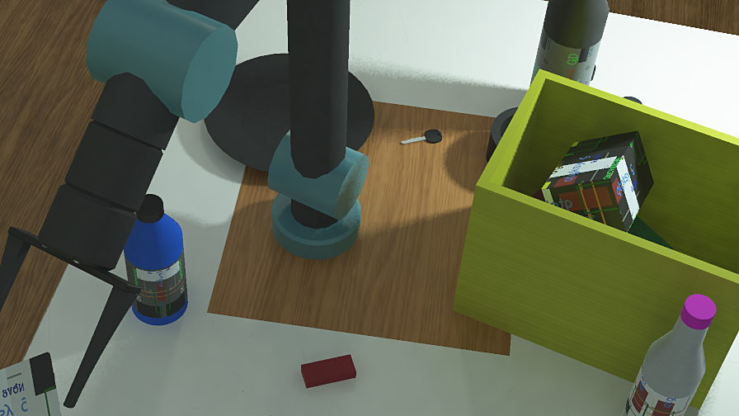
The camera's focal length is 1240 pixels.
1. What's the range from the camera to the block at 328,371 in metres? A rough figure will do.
1.4 m
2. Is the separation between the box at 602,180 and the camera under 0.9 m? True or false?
false
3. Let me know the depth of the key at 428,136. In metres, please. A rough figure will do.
1.6 m
